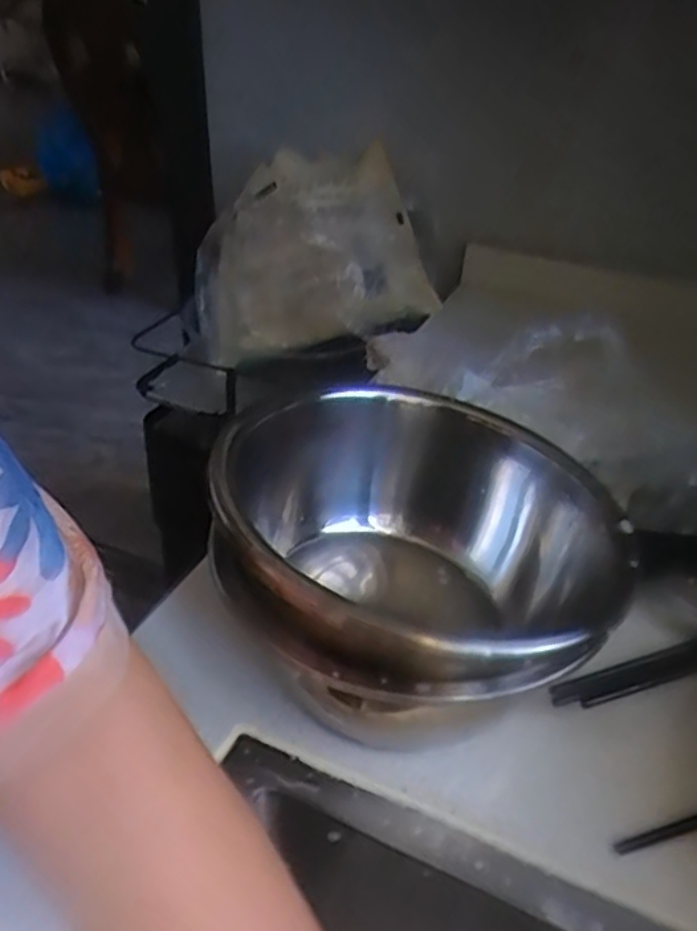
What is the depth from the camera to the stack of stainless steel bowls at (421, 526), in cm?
37.5
